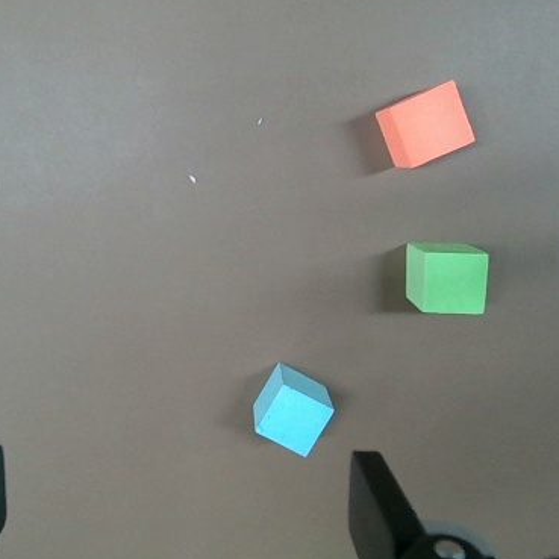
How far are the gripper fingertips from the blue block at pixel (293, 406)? Approx. 17.4 inches
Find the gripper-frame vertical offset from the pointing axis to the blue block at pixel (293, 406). Down by 4.9 inches
